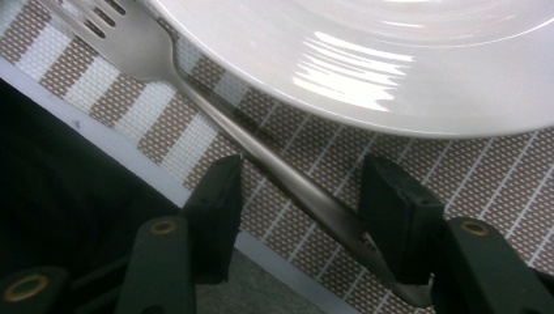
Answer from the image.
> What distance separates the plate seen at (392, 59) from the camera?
3.3 inches.
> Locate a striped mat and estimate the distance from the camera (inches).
(503, 190), 4.2 inches
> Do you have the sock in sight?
No.
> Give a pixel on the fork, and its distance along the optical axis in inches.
(261, 153), 4.2 inches
